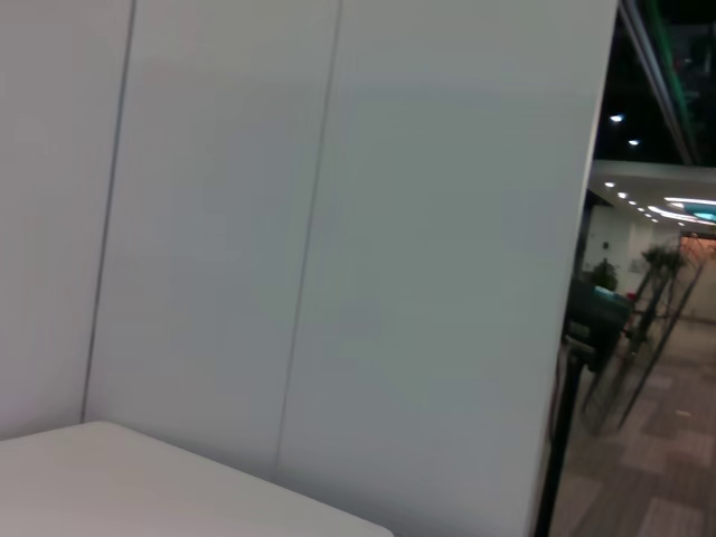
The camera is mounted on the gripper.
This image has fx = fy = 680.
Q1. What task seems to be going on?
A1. No clear task is visible.

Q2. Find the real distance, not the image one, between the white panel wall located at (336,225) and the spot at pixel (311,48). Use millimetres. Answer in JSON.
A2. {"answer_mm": 271}

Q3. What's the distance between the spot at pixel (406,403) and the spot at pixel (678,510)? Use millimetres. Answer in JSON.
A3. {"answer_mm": 2688}

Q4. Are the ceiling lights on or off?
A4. The ceiling lights in the background are on.

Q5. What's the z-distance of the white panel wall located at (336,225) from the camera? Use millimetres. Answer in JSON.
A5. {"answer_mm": 1016}

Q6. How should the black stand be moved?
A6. Grip its pole and keep it upright.

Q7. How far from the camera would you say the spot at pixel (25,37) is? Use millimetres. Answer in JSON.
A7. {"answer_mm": 1001}

